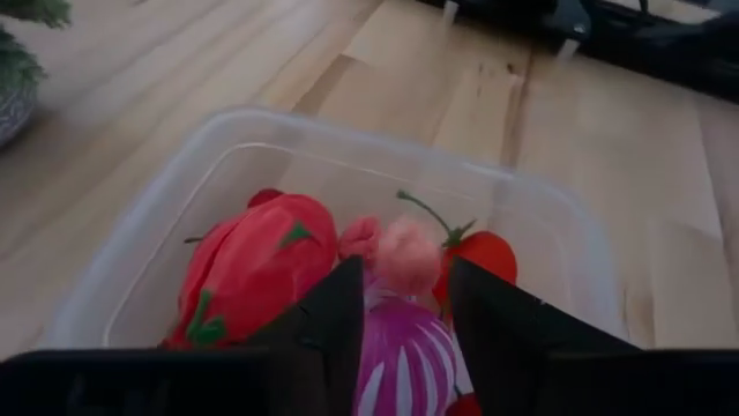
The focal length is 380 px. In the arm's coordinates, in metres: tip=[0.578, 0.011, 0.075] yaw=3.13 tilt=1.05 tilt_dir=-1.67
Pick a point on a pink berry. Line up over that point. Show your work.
Pink berry: pixel (404, 255)
Where the gripper would land: (392, 310)
Offset right in the picture ≈ 0.006 m
Offset up in the picture ≈ 0.023 m
Picture right, in the arm's axes = (cos(yaw), sin(yaw)) = (cos(3.13), sin(3.13)) = (-1.000, 0.012)
Picture up, in the arm's axes = (-sin(yaw), cos(yaw)) = (-0.012, -1.000)
Move = offset right * picture right + offset up * picture up = 0.006 * (-1.000, 0.012) + 0.023 * (-0.012, -1.000) = (-0.006, -0.023) m
Target = tip + move = (0.578, 0.011) + (-0.006, -0.023) = (0.572, -0.012) m
Distance to move = sqrt((-0.006)^2 + (-0.023)^2) = 0.024 m
Already lined up (within 0.02 m)? 0.024 >= 0.02, so no
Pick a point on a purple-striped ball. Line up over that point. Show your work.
Purple-striped ball: pixel (404, 358)
Where the gripper would land: (392, 310)
Offset right in the picture ≈ 0.003 m
Offset up in the picture ≈ -0.016 m
Picture right, in the arm's axes = (cos(yaw), sin(yaw)) = (cos(3.13), sin(3.13)) = (-1.000, 0.012)
Picture up, in the arm's axes = (-sin(yaw), cos(yaw)) = (-0.012, -1.000)
Move = offset right * picture right + offset up * picture up = 0.003 * (-1.000, 0.012) + (-0.016) * (-0.012, -1.000) = (-0.003, 0.016) m
Target = tip + move = (0.578, 0.011) + (-0.003, 0.016) = (0.575, 0.027) m
Distance to move = sqrt((-0.003)^2 + 0.016^2) = 0.016 m
Already lined up (within 0.02 m)? 0.016 < 0.02, so yes
